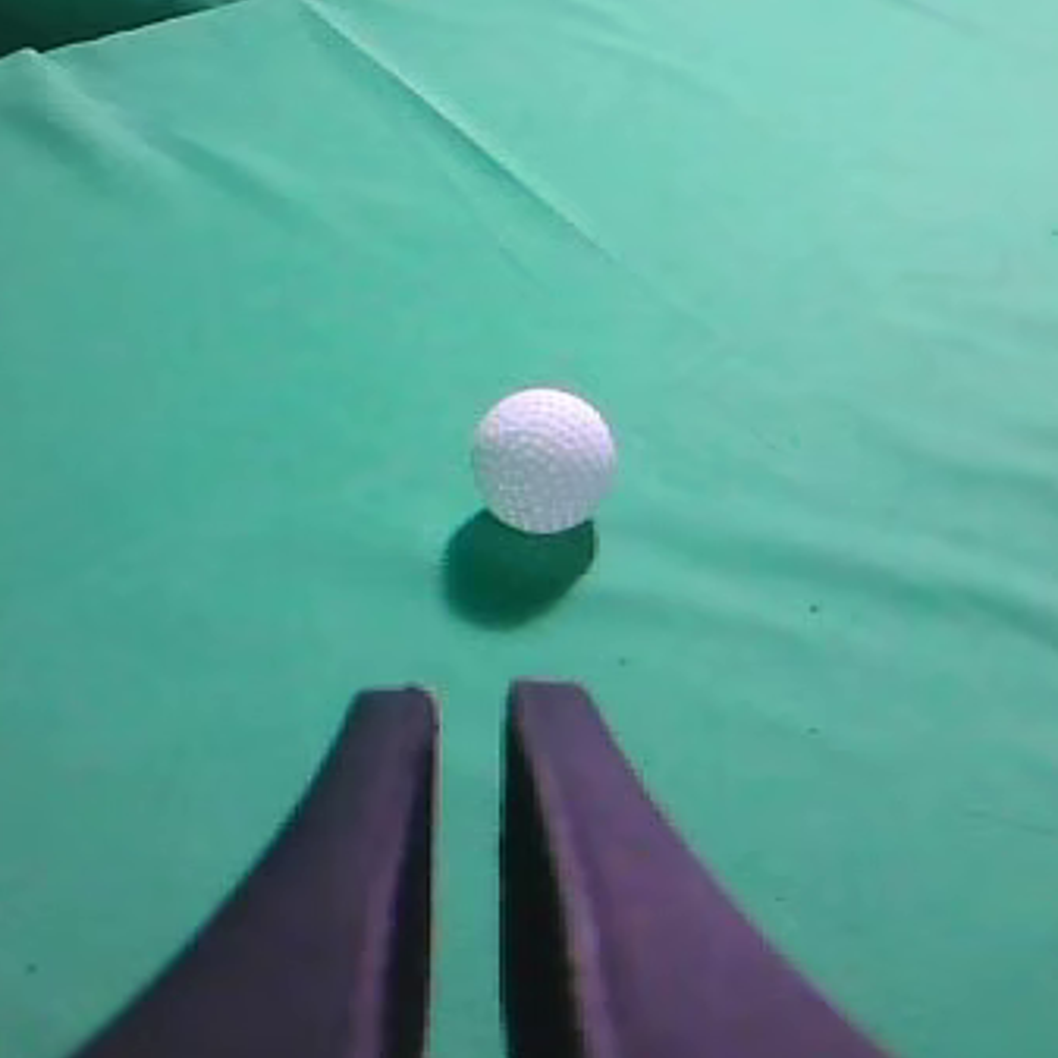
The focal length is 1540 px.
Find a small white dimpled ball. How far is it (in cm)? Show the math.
Position in the image: (544, 450)
Endpoints: (544, 390), (544, 532)
Span in pixels = 532 - 390 = 142 px
Actual span ≈ 3.8 cm
Depth = focal length · actual span / span in pixels = 1540 · 3.8 / 142 = 41.2 cm
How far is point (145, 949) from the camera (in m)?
0.333
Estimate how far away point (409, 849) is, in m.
0.092
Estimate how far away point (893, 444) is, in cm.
45.0
